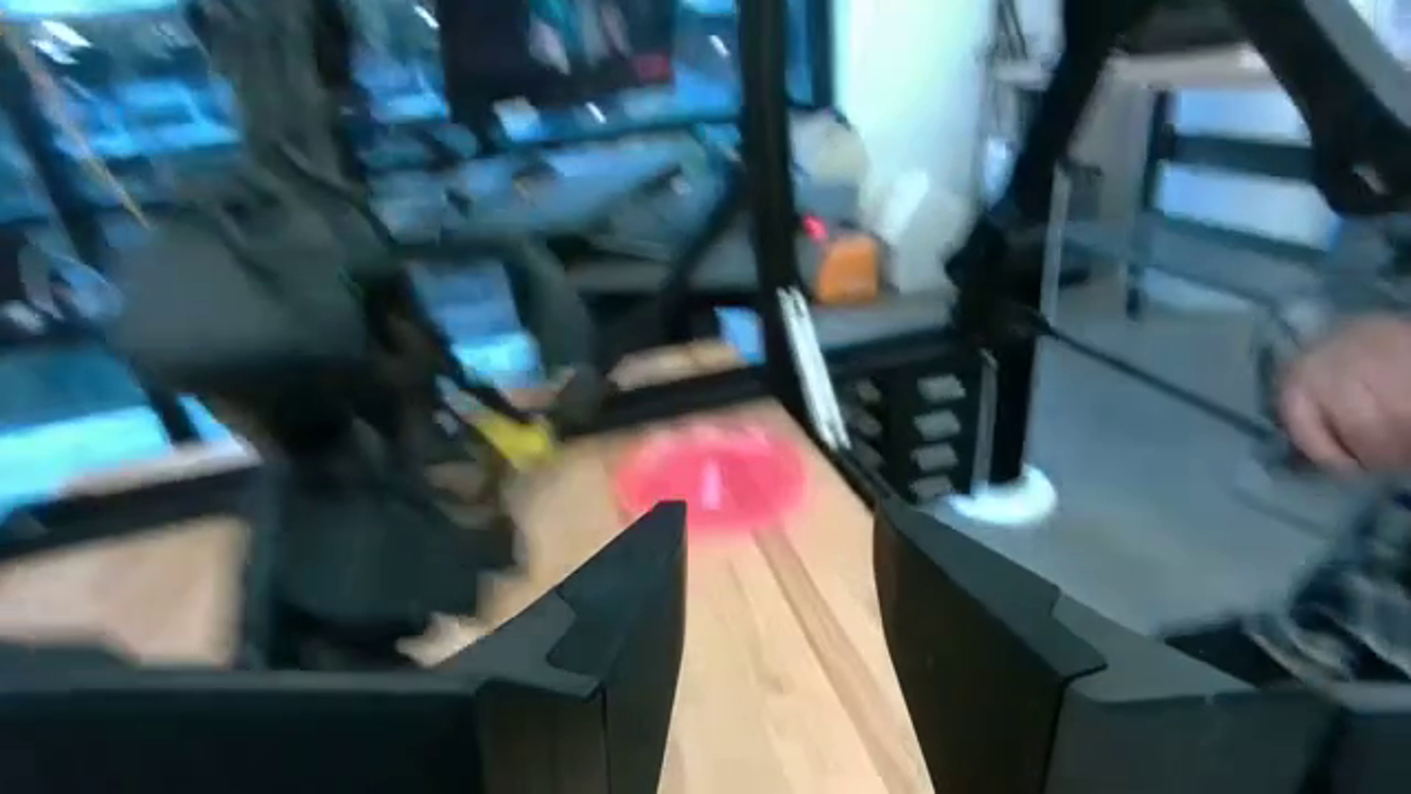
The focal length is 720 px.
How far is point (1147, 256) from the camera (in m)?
2.259
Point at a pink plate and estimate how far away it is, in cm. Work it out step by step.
Pixel: (711, 470)
Edge pixels: (616, 479), (805, 479)
Apparent size = 805 - 616 = 189 px
Real size ~ 16.4 cm
Distance from the camera = focal length * real size / apparent size = 720 * 16.4 / 189 = 62.5 cm
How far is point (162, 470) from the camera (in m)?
0.700
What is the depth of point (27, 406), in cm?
275.4
